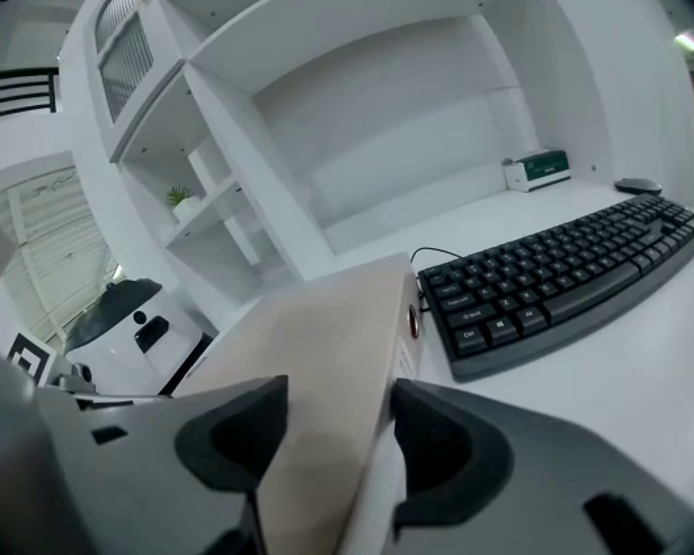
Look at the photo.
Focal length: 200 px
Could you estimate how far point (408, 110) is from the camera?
423 mm

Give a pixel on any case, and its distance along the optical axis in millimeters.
(312, 369), 108 mm

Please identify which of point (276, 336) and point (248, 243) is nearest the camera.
Point (276, 336)

